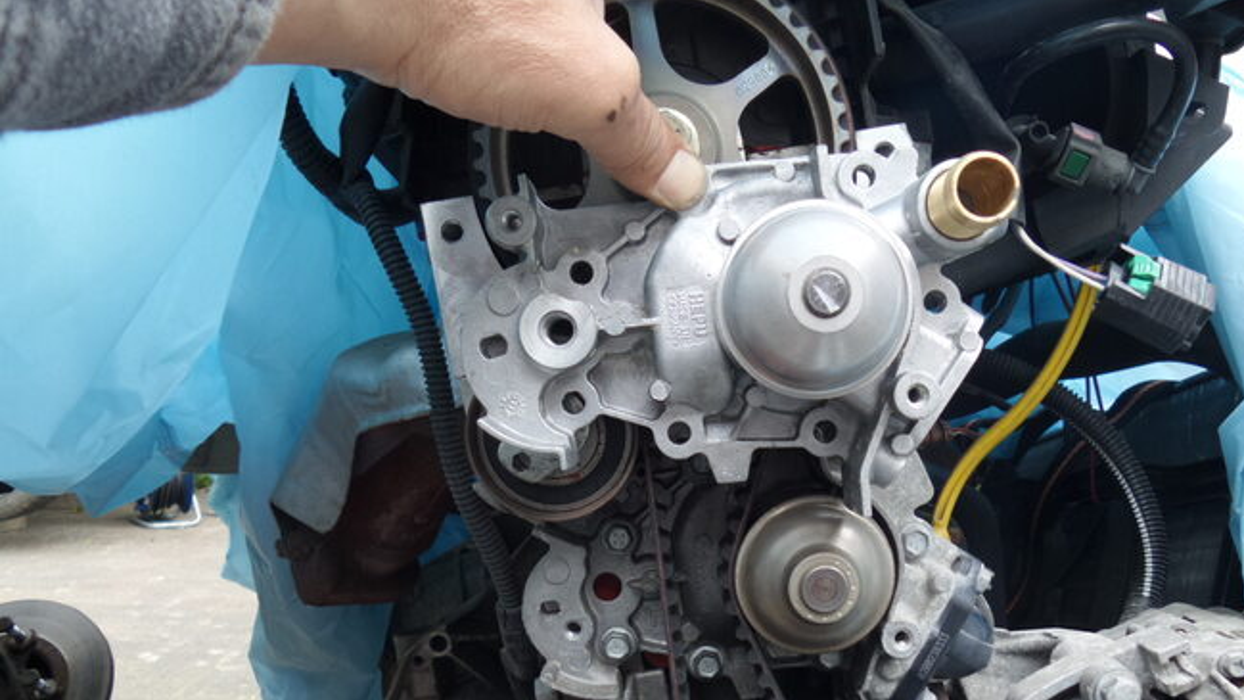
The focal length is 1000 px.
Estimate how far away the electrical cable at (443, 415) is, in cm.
45.0
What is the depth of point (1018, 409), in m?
0.387
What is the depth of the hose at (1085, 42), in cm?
48.0
